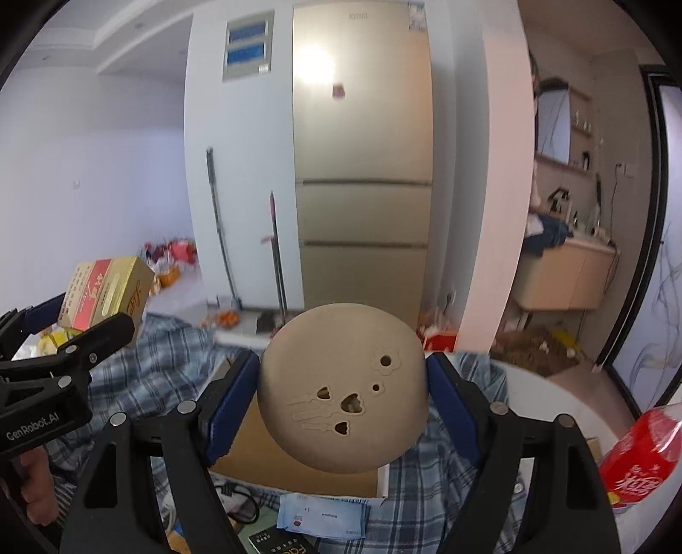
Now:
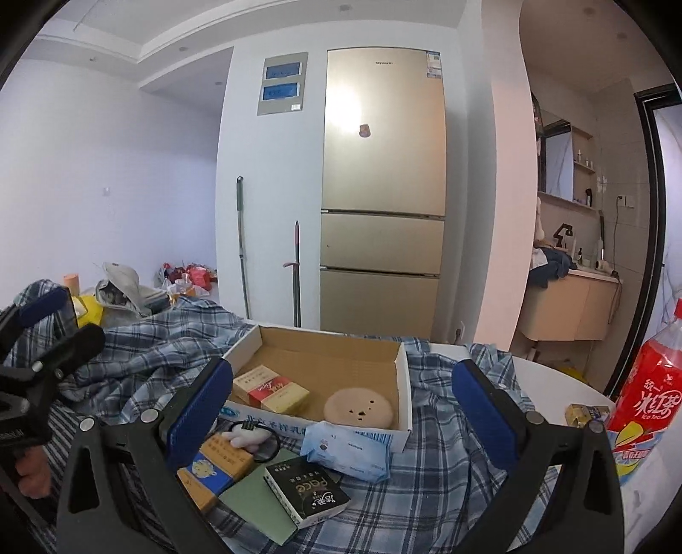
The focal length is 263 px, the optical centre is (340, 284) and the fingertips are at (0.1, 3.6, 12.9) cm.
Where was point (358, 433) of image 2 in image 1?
[333, 500]
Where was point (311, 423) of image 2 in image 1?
[284, 493]
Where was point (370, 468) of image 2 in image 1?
[344, 535]
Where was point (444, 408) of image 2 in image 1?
[427, 448]
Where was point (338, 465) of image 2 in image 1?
[313, 534]
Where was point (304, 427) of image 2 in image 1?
[279, 492]
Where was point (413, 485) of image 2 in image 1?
[389, 539]
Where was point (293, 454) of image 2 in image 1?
[273, 514]
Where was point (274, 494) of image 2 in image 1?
out of view
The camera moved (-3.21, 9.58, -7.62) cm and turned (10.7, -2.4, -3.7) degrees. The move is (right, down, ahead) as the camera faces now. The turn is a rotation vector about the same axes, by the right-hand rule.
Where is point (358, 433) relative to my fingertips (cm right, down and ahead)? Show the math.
In image 1: (333, 500)
Lens distortion: too large to triangulate
Depth by eye ≈ 22.6 cm
Right of the camera ≈ 1.8 cm
Down from the camera ≈ 14.5 cm
From the fingertips = (right, down, depth) - fingertips = (1.8, 14.5, 22.6) - (0.1, 3.6, 12.9) = (1.7, 10.9, 9.7) cm
Would the fingertips close on that exact spot? no
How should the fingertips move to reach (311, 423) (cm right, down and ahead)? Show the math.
In image 1: (284, 493)
Lens distortion: too large to triangulate
Depth by eye ≈ 23.0 cm
Right of the camera ≈ -2.8 cm
Down from the camera ≈ 13.6 cm
From the fingertips = (right, down, depth) - fingertips = (-2.8, 13.6, 23.0) - (0.1, 3.6, 12.9) = (-2.9, 10.0, 10.1) cm
Would the fingertips close on that exact spot? no
